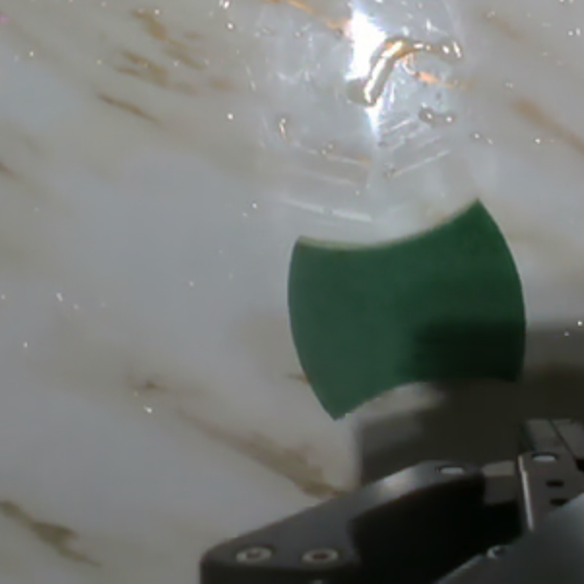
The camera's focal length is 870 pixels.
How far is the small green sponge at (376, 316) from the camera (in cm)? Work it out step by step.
Real span: about 10.5 cm
Endpoints: (294, 333), (520, 287)
Apparent span = sqrt((520 - 294)^2 + (333 - 287)^2) = 231 px
Depth = focal length * real span / apparent span = 870 * 10.5 / 231 = 39.5 cm
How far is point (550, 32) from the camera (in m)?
0.393
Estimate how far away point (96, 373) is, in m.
0.400
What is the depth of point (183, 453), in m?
0.402
